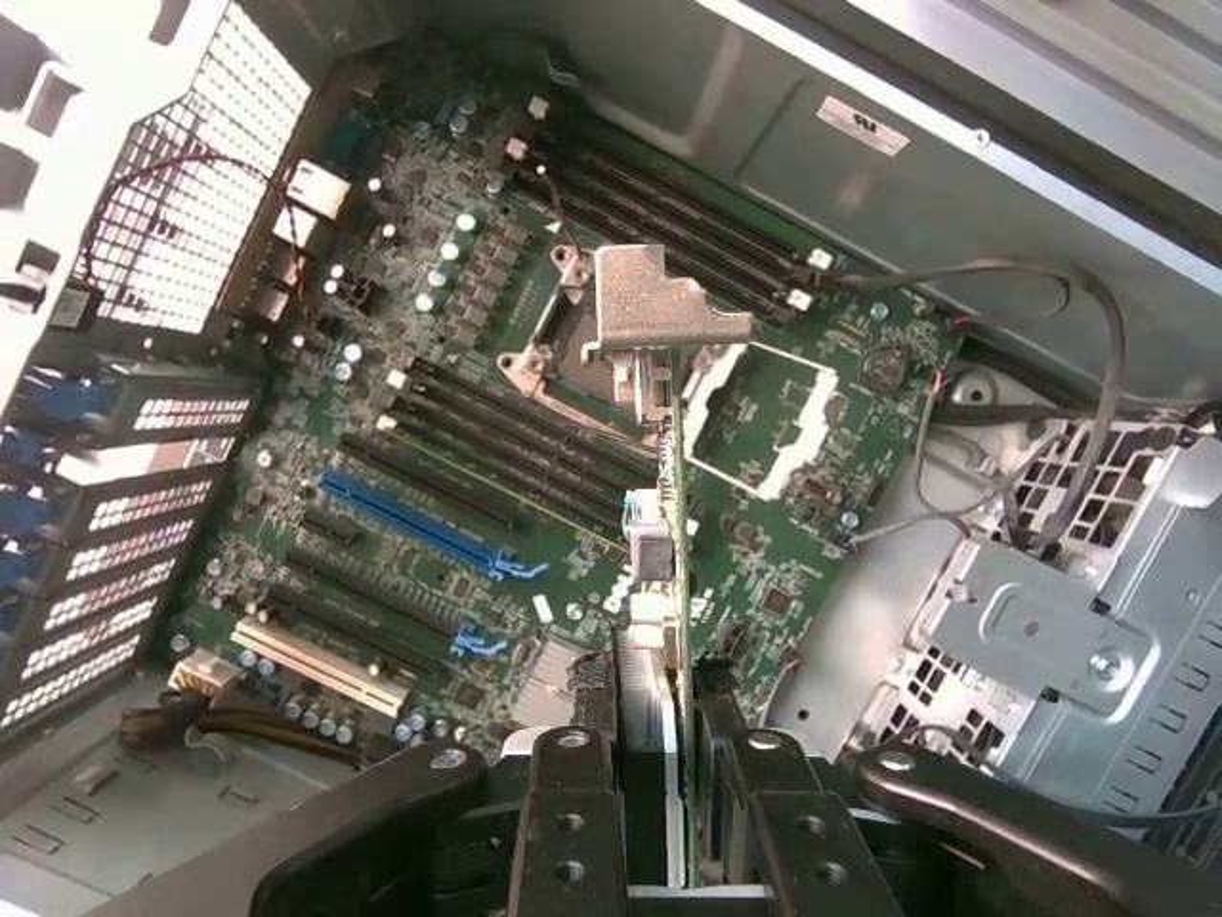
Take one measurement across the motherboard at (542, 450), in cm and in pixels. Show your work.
True size ≈ 29.4 cm
Opposite edges: (268, 343), (842, 567)
Size in the image = √((842 − 268)² + (567 − 343)²) = 616 px
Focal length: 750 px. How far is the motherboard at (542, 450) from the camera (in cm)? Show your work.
Depth = focal length × true size / size in the image = 750 × 29.4 / 616 = 35.8 cm
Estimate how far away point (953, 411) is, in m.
0.376
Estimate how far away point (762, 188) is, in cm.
33.5
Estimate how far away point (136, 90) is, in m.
0.207
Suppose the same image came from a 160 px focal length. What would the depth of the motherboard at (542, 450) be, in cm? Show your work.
Depth = focal length × true size / size in the image = 160 × 29.4 / 616 = 7.6 cm
